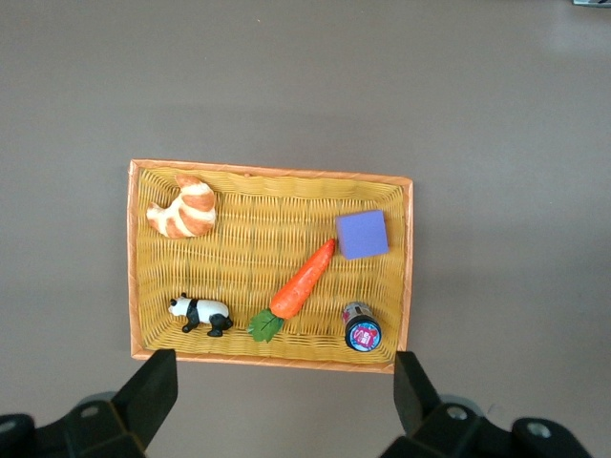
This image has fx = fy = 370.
Query: In image terms, which way, right or left, should the gripper shift to go from the blue block seen at (361, 231) over to the panda?
Result: left
Query: In a coordinate system for this image where y increases upward, would the croissant get a lower y value than the panda?
Result: no
Query: Taking the top-left corner as the origin, which would have the minimum y pixel coordinate, the panda or the blue block seen at (361, 231)?
Result: the blue block
Query: Suppose a detector swapped the horizontal pixel positions of the panda and the blue block seen at (361, 231), with x growing rightward. Would the x-value it gives the blue block seen at (361, 231) be too small or too large?
Result: too small
Query: Does a leftward nudge carry the croissant toward the centre or away from the centre of the image?
Result: away from the centre
